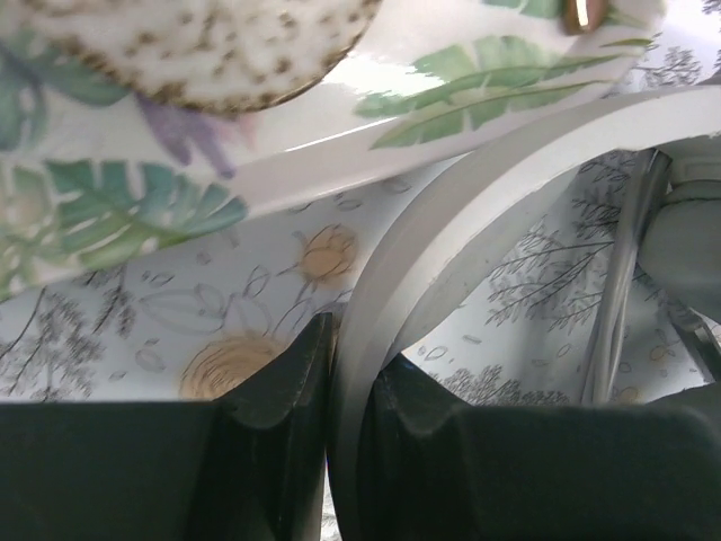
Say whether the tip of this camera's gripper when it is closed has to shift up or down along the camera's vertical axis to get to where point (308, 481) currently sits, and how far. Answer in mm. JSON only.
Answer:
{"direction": "down", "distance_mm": 16}

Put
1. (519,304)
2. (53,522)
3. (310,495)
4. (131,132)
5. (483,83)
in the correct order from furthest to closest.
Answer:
(519,304), (483,83), (131,132), (310,495), (53,522)

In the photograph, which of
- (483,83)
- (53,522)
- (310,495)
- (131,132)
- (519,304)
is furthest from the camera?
(519,304)

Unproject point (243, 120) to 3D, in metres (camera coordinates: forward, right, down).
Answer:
(0.118, -0.029, -0.041)

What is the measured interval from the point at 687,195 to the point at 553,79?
0.052 metres

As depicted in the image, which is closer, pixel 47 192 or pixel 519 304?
pixel 47 192

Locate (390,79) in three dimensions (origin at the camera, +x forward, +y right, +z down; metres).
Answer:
(0.124, 0.011, -0.055)

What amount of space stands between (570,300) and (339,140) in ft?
0.380

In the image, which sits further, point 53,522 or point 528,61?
point 528,61

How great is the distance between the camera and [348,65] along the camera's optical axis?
11.9 cm

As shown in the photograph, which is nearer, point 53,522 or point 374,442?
point 53,522

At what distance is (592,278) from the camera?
17.6 cm

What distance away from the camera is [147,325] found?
138 mm

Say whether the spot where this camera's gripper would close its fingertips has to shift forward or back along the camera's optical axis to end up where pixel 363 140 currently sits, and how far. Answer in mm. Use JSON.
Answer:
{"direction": "back", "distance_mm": 20}

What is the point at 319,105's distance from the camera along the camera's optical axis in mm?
122

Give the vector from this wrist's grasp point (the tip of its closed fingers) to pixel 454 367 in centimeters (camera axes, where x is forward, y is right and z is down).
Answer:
(2.6, 4.2, 1.9)

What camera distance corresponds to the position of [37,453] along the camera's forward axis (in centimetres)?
3.1

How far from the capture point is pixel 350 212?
0.141 metres

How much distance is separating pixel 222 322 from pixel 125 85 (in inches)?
2.92

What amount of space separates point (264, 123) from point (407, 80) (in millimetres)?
43

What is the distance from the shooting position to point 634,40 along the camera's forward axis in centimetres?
13.8

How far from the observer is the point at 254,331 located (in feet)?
0.485

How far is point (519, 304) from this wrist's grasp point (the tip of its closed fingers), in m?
0.071

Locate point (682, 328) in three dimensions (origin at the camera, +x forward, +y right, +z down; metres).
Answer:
(0.195, 0.147, 0.024)

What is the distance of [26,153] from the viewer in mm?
108

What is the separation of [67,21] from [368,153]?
0.257ft
